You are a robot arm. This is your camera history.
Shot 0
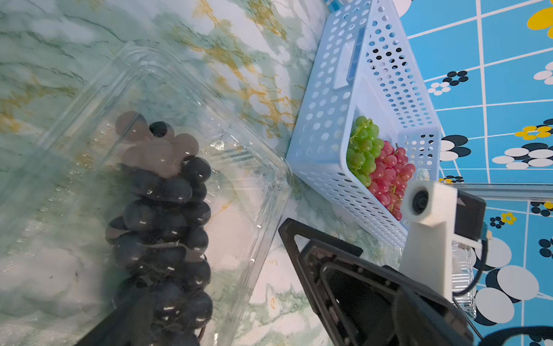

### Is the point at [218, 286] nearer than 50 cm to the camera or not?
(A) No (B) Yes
B

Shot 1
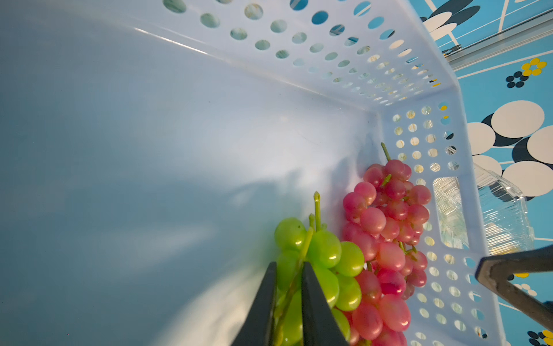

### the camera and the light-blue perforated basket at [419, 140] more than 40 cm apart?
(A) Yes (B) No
B

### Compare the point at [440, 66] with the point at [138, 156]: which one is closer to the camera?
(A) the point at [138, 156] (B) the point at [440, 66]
A

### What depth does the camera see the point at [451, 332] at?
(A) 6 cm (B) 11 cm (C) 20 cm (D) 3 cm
C

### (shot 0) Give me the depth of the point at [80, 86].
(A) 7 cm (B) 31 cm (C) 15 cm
C

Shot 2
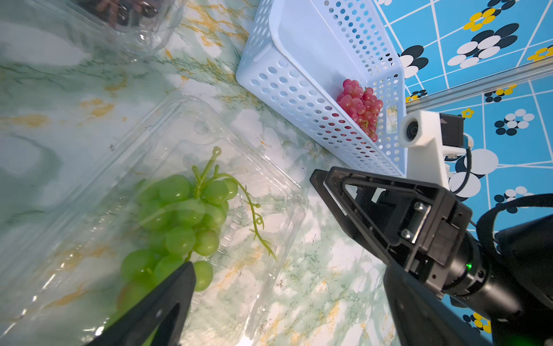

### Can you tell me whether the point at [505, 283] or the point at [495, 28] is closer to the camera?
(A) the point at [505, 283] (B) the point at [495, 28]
A

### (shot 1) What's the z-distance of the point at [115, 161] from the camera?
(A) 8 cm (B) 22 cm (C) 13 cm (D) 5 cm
A

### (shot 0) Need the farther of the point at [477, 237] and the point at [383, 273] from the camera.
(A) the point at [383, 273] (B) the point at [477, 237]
B

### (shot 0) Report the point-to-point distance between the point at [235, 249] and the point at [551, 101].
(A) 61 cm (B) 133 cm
A

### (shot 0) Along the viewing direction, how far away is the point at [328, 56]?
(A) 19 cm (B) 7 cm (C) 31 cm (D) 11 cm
C

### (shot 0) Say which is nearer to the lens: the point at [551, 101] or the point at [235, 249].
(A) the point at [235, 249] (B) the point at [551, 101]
A

